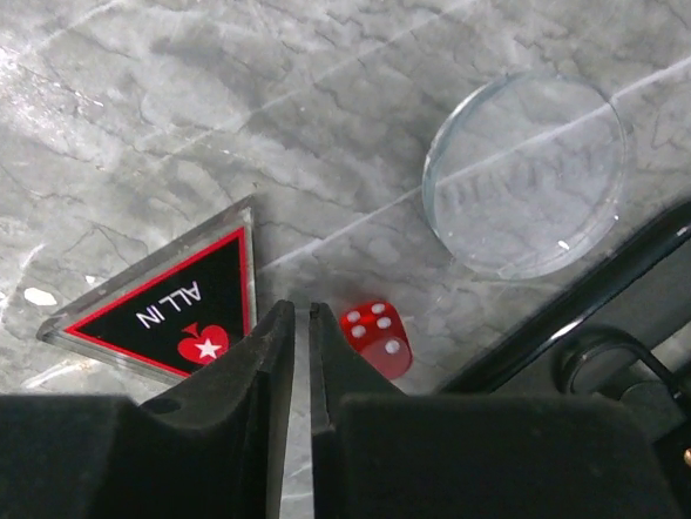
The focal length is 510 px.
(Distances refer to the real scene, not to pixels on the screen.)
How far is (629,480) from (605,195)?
13.4 centimetres

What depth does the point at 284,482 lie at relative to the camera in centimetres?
18.8

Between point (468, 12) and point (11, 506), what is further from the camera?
point (468, 12)

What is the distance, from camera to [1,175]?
0.122m

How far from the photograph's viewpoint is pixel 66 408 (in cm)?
3.2

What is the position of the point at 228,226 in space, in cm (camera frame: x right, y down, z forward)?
(-3.1, -0.9, 13.4)

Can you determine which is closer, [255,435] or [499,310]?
[255,435]

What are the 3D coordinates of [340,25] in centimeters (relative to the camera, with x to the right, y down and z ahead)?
(-0.1, -5.6, 12.0)

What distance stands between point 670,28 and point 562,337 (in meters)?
0.088

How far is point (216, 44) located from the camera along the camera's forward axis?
11.7 centimetres

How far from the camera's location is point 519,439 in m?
0.033

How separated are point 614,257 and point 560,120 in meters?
0.049

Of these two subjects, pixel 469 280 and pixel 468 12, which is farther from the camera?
pixel 469 280

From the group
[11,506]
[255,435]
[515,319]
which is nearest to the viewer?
[11,506]

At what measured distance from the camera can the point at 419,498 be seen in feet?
0.099

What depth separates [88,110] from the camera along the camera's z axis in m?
0.119

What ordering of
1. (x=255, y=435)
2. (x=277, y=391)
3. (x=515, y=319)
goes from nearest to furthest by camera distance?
1. (x=255, y=435)
2. (x=277, y=391)
3. (x=515, y=319)

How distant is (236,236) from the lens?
0.437ft

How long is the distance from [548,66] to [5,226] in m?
0.148

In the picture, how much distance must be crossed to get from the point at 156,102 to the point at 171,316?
0.057m

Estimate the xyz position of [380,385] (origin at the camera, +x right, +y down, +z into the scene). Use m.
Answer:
(0.006, 0.021, 0.087)

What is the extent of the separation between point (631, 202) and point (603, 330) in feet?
0.130

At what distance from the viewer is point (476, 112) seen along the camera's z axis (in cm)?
13.4
